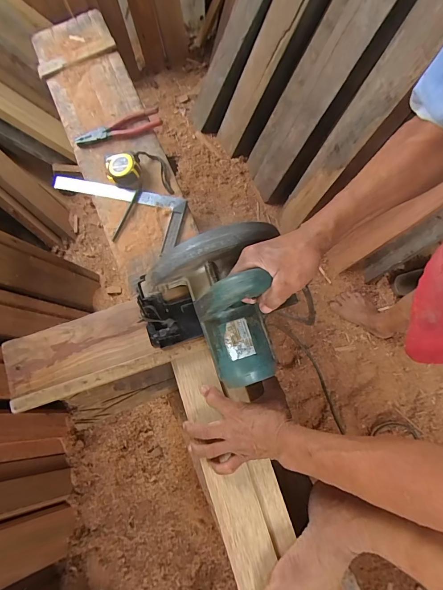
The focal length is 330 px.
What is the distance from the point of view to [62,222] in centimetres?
108.9

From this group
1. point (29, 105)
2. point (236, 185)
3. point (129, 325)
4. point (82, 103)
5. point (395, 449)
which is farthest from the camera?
point (236, 185)

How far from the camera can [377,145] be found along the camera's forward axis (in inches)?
32.96

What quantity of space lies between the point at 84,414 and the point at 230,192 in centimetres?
98.3

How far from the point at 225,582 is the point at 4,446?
0.54 m

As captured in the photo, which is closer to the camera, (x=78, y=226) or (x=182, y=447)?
(x=182, y=447)

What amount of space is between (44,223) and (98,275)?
0.802ft

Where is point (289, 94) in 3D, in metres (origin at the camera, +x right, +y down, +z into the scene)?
(0.208, -0.609, 1.004)

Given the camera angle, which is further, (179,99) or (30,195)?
(179,99)

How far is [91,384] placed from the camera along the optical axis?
1.716 ft

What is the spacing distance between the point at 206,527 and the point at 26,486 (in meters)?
0.39

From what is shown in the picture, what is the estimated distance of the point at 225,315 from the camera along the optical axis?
454 mm

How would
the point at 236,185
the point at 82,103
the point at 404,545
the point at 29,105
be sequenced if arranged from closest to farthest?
the point at 404,545 < the point at 82,103 < the point at 29,105 < the point at 236,185

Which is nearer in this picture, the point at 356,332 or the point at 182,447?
the point at 182,447

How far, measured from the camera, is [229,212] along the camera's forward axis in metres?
1.28

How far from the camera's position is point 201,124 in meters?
1.26

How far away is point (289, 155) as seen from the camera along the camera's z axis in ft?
3.54

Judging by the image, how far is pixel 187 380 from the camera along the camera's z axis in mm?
529

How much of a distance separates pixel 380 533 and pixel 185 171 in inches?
47.49

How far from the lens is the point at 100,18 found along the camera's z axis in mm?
766

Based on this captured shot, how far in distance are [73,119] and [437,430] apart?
1.37 metres

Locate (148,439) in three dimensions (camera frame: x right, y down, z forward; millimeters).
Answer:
(-183, 364, 829)

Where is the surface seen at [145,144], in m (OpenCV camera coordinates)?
(-0.163, -0.324, 0.710)
